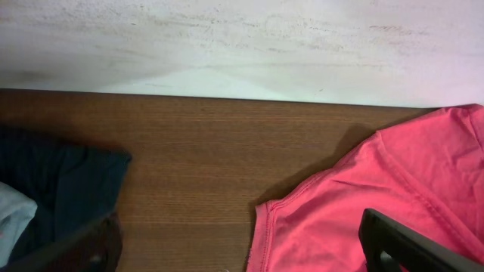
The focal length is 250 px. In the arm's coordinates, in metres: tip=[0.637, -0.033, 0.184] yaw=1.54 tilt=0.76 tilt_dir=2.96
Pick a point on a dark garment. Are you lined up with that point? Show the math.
Dark garment: at (61, 188)
Where the gripper would land if lowered vertically: (217, 214)
Gap right in the image ≈ -0.139 m
Gap up in the image ≈ 0.021 m
Image right, in the arm's axes = (cos(yaw), sin(yaw)) = (cos(1.54), sin(1.54)) = (0.031, 1.000)
Image up, in the arm's axes = (-sin(yaw), cos(yaw)) = (-1.000, 0.031)
Move = gap right * image right + gap up * image up = -0.139 * (0.031, 1.000) + 0.021 * (-1.000, 0.031) = (-0.025, -0.138) m
New position = tip + move = (0.637, -0.033) + (-0.025, -0.138) = (0.612, -0.171) m
Length of the move = sqrt((-0.025)^2 + (-0.138)^2) = 0.140 m
Lined up (within 0.02 m)? 0.140 >= 0.02, so no
